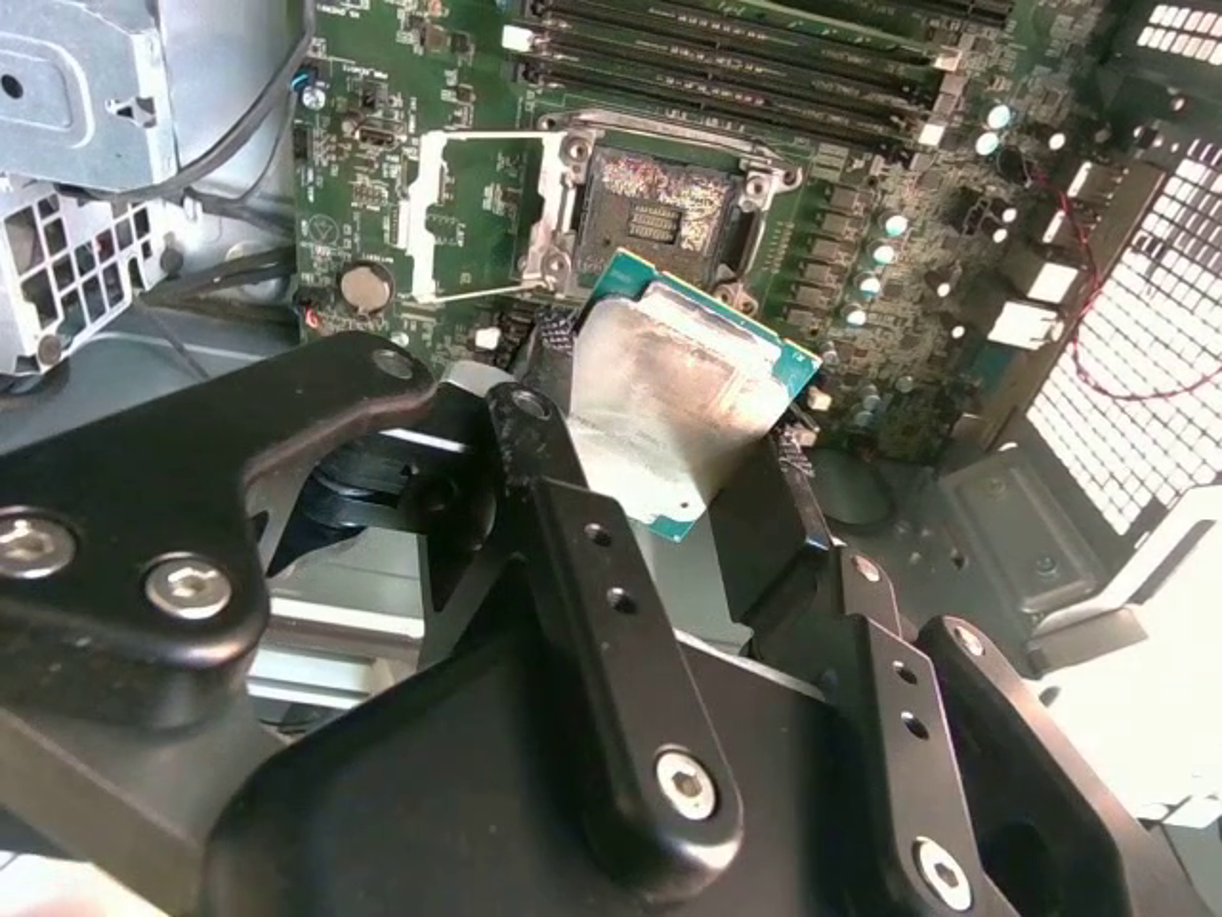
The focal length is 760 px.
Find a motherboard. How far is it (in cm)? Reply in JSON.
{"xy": [829, 163], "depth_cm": 28.8}
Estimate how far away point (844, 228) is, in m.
0.298
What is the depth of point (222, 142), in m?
0.237
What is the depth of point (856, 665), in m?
0.092
